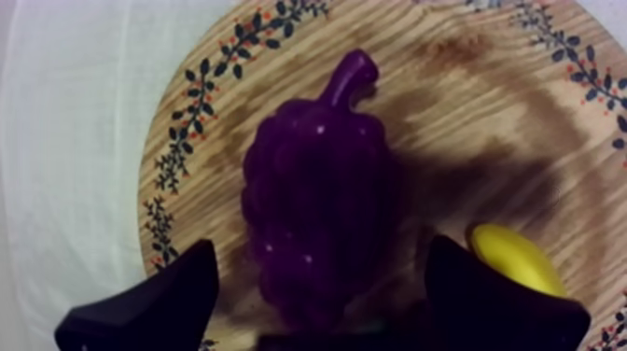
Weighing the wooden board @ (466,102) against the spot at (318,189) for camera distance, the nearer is the spot at (318,189).
